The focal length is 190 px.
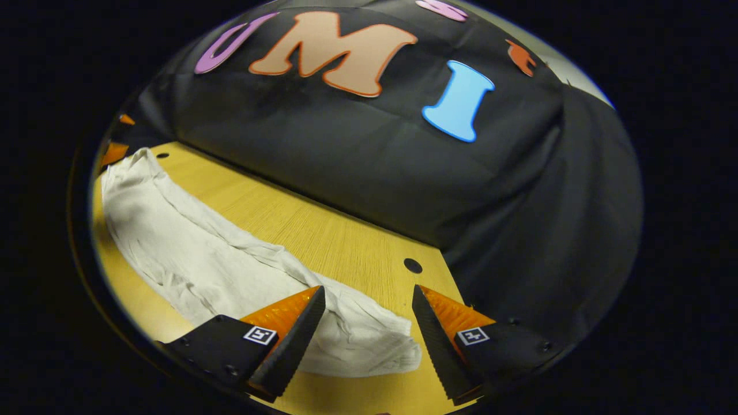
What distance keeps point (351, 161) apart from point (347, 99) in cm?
18.1

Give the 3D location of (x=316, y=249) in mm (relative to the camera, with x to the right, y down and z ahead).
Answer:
(-106, 84, 349)

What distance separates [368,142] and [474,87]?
1.166ft

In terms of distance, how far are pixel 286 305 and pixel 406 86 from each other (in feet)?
1.646

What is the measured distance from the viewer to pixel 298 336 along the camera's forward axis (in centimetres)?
7.2

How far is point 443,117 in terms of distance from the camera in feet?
1.269

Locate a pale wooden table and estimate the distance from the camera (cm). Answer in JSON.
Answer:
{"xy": [323, 231], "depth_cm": 42.1}

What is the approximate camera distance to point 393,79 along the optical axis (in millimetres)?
331

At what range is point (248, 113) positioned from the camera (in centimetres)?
34.4

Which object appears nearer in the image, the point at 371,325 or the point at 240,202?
the point at 371,325

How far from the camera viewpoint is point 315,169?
0.464 m

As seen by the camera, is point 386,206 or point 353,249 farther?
point 386,206

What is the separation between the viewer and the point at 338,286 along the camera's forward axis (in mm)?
278

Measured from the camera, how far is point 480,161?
0.448 meters

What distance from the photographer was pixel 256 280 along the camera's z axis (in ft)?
0.700

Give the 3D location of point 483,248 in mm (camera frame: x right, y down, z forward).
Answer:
(427, 157, 592)

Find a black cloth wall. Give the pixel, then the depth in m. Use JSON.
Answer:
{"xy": [358, 172], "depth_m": 0.470}

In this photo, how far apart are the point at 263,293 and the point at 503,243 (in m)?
0.719

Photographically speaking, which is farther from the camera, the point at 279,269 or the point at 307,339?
the point at 279,269
